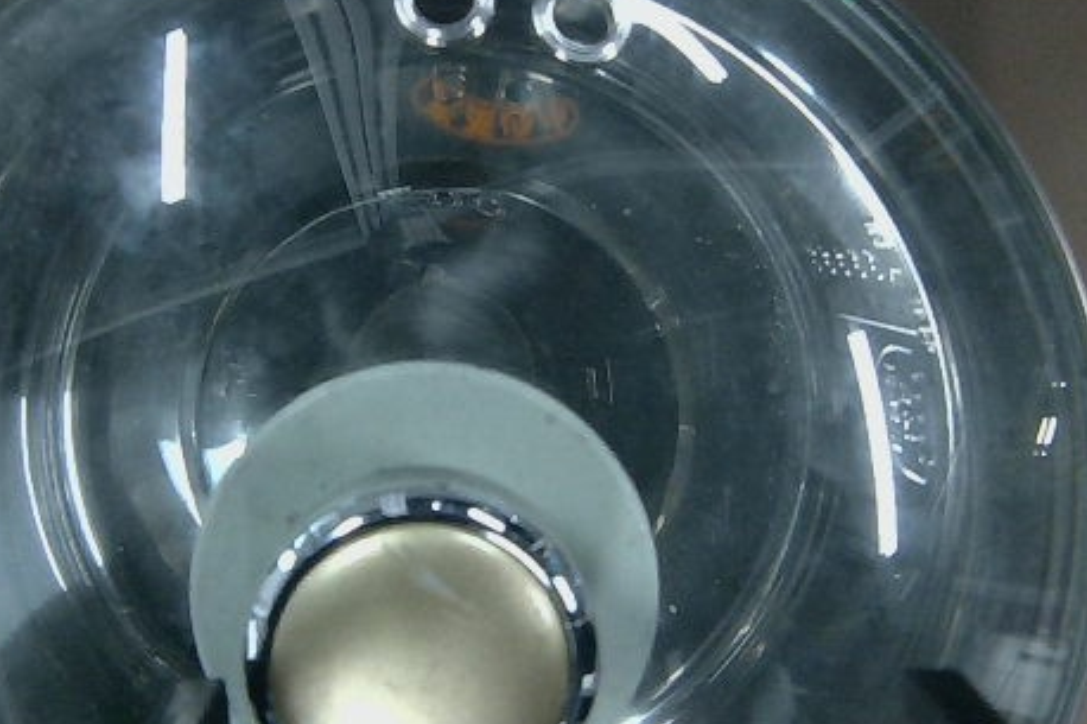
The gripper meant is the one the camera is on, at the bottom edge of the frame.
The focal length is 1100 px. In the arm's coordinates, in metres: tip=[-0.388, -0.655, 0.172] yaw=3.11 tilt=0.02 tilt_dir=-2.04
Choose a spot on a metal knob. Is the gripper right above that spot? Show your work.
Metal knob: pixel (426, 658)
Where the gripper would land: (556, 704)
Error right in the image ~ -0.018 m
Error up in the image ~ 0.016 m
Image right, in the arm's axes = (cos(yaw), sin(yaw)) = (cos(3.11), sin(3.11)) = (-1.000, 0.032)
Image up, in the arm's axes = (-sin(yaw), cos(yaw)) = (-0.032, -1.000)
Move = error right * image right + error up * image up = -0.018 * (-1.000, 0.032) + 0.016 * (-0.032, -1.000) = (0.017, -0.017) m
Target = tip + move = (-0.388, -0.655) + (0.017, -0.017) = (-0.371, -0.672) m
Length of the move = sqrt(0.017**2 + (-0.017)**2) = 0.024 m
Lined up (within 0.02 m)? 0.024 >= 0.02, so no
